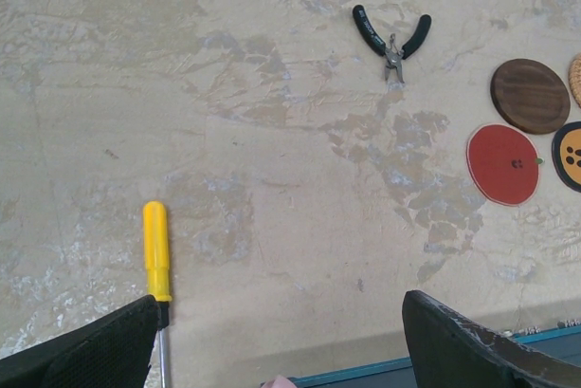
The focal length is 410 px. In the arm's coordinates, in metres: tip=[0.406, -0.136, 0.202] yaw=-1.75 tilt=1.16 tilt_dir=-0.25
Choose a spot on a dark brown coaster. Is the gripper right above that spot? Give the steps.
Dark brown coaster: at (528, 89)
Spot straight below the gripper: (257, 336)
Gap right in the image ≈ 0.276 m
Gap up in the image ≈ 0.255 m
Image right, in the arm's axes = (cos(yaw), sin(yaw)) = (cos(-1.75), sin(-1.75)) = (-0.178, -0.984)
Image up, in the arm's axes = (-sin(yaw), cos(yaw)) = (0.984, -0.178)
Move = gap right × image right + gap up × image up = 0.276 × (-0.178, -0.984) + 0.255 × (0.984, -0.178) = (0.202, -0.317) m
New position = tip + move = (0.406, -0.136) + (0.202, -0.317) = (0.608, -0.453) m
Distance to move = √(0.202² + (-0.317)²) = 0.376 m
Lined up (within 0.02 m)? 0.376 ≥ 0.02, so no
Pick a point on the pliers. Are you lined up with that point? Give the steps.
Pliers: at (394, 54)
Spot straight below the gripper: (257, 336)
Gap right in the image ≈ 0.128 m
Gap up in the image ≈ 0.276 m
Image right, in the arm's axes = (cos(yaw), sin(yaw)) = (cos(-1.75), sin(-1.75)) = (-0.178, -0.984)
Image up, in the arm's axes = (-sin(yaw), cos(yaw)) = (0.984, -0.178)
Move = gap right × image right + gap up × image up = 0.128 × (-0.178, -0.984) + 0.276 × (0.984, -0.178) = (0.249, -0.175) m
New position = tip + move = (0.406, -0.136) + (0.249, -0.175) = (0.655, -0.311) m
Distance to move = √(0.249² + (-0.175)²) = 0.304 m
Lined up (within 0.02 m)? 0.304 ≥ 0.02, so no
